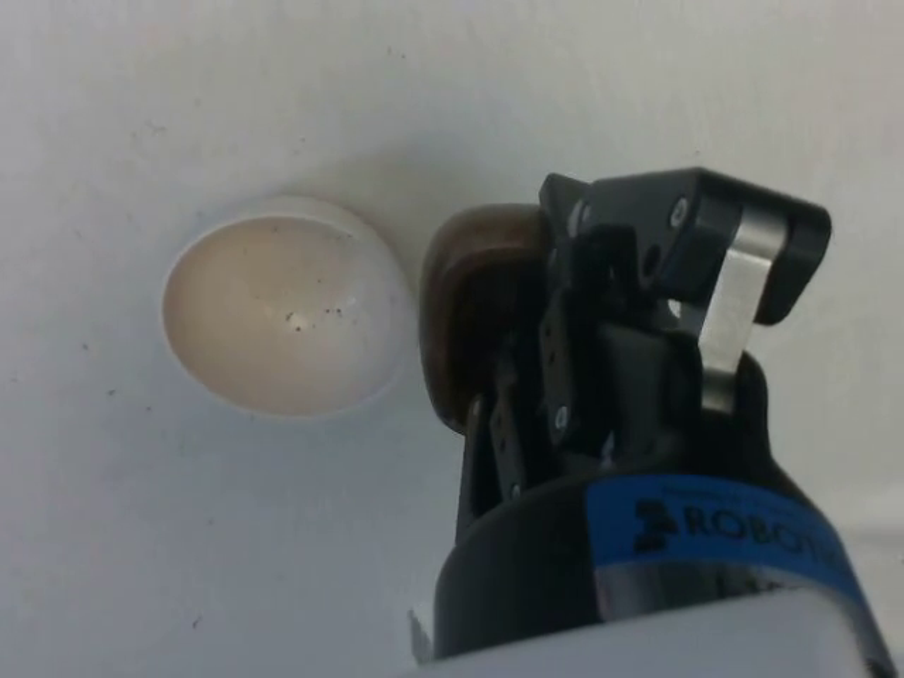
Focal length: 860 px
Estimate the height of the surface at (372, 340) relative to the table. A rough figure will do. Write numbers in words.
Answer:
Eighteen millimetres
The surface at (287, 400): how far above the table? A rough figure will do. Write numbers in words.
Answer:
Forty-five millimetres
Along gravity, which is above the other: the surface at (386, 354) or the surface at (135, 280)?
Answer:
The surface at (386, 354)
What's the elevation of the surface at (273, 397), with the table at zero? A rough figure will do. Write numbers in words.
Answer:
Forty-four millimetres
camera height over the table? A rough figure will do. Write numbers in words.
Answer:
Three hundred eighty-six millimetres
